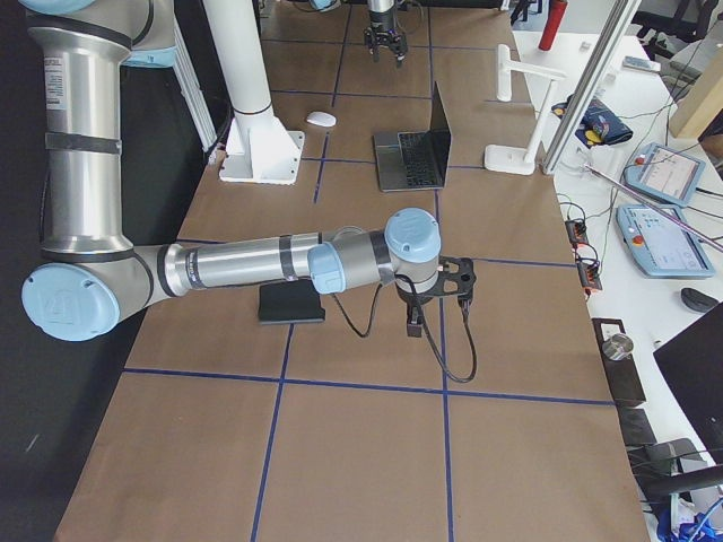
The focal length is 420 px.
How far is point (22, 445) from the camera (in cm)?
85.3
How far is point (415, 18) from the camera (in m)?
2.077
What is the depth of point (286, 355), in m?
1.058
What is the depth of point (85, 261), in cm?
56.5
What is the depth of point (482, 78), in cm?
177.6
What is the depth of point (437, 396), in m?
1.001
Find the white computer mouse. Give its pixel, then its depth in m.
(314, 117), 1.597 m
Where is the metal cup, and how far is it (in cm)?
(616, 347), 108.1 cm
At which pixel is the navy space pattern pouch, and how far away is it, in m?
(600, 124), 1.723 m
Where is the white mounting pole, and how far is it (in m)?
(260, 148), 1.376 m
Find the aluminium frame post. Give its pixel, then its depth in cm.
(619, 18), 102.2 cm
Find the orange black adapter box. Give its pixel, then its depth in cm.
(577, 232), 138.0 cm
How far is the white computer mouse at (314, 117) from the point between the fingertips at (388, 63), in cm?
37.3
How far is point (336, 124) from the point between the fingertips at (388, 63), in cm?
31.8
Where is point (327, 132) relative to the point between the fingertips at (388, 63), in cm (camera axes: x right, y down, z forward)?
-21.5, 15.6, 21.3
